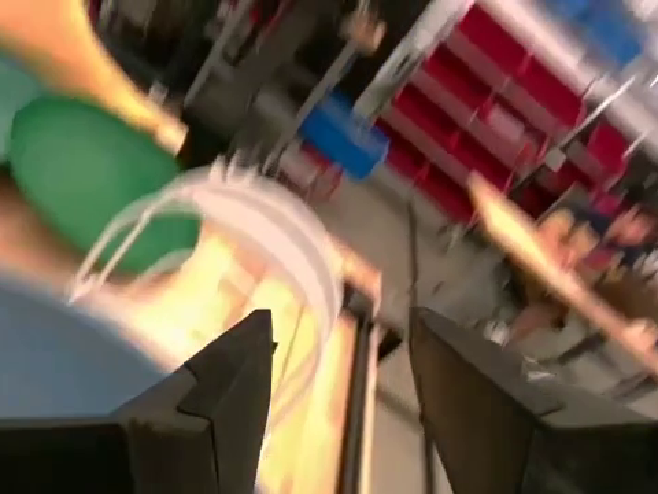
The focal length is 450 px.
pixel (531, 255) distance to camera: 2.07 metres.
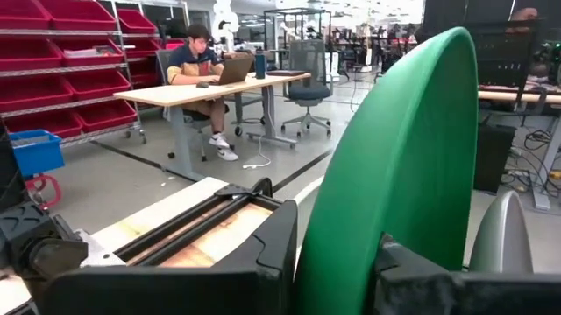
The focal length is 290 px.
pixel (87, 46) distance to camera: 2.92 metres.
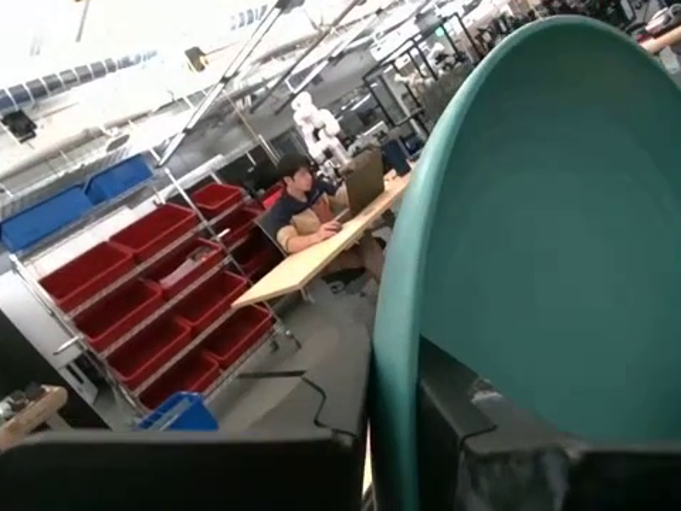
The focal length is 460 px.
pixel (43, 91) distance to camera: 3.46 metres.
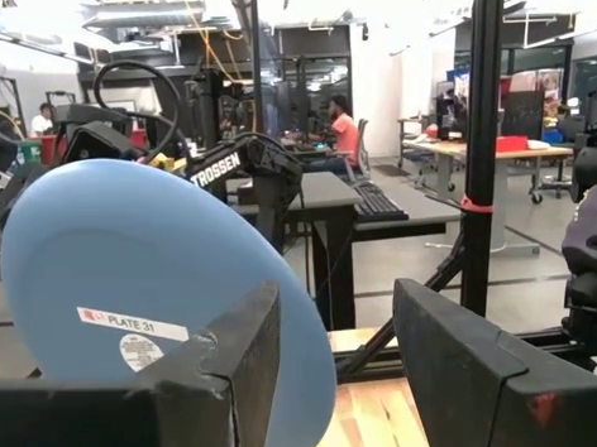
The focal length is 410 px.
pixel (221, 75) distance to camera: 1.24 metres.
